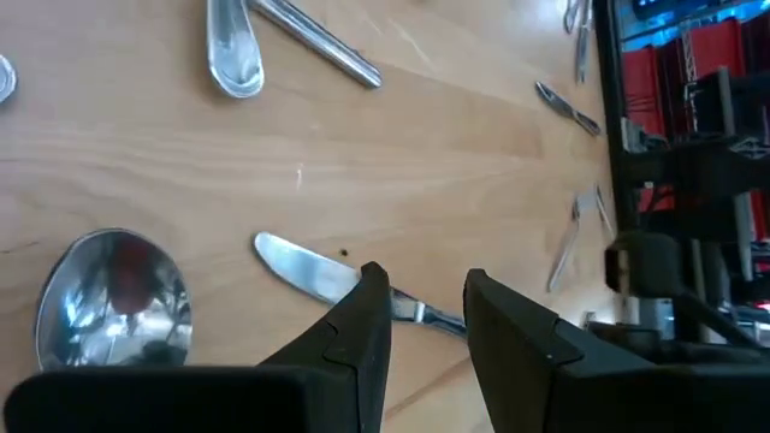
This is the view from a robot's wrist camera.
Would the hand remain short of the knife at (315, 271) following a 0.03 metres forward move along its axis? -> yes
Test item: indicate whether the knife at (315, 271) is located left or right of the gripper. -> left
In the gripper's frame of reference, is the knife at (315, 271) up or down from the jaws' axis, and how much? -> down by 0.029 metres
